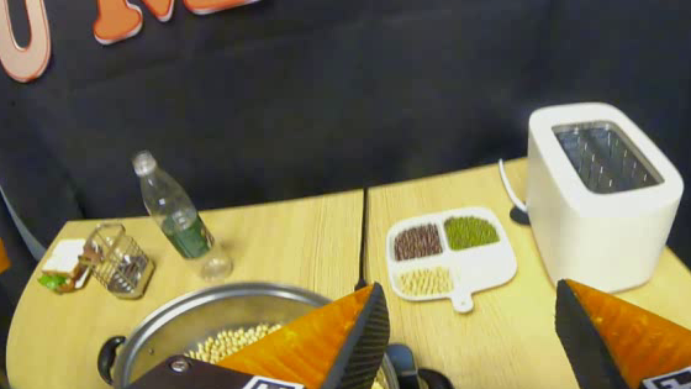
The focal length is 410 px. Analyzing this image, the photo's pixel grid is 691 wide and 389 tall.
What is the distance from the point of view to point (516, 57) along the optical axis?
54.9 centimetres

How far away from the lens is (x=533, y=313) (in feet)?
1.146

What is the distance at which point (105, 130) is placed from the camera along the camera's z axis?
67.2 cm

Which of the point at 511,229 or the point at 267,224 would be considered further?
the point at 267,224

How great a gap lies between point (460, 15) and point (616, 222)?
1.384 ft

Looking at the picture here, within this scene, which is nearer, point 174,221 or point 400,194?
point 174,221

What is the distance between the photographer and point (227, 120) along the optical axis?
646mm

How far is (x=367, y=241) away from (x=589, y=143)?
30.8 centimetres

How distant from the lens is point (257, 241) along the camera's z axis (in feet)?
1.940

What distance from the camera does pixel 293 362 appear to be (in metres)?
0.101

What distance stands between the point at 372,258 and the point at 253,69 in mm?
359

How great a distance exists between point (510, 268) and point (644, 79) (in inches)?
19.42

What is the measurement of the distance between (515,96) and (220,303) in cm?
54.0

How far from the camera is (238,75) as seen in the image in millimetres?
596

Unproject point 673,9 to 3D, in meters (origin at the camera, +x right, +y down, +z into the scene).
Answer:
(0.544, -0.356, 0.458)

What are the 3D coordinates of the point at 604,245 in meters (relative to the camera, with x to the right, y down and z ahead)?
(0.190, 0.049, 0.260)

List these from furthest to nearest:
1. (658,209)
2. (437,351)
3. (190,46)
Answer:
(190,46), (437,351), (658,209)

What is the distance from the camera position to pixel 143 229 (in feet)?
2.270

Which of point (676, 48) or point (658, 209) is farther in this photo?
point (676, 48)

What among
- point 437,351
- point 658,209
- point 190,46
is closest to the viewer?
point 658,209

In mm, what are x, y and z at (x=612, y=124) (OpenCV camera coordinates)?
(268, -78, 342)

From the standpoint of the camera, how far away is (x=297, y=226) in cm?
60.0

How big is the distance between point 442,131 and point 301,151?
23.6 cm
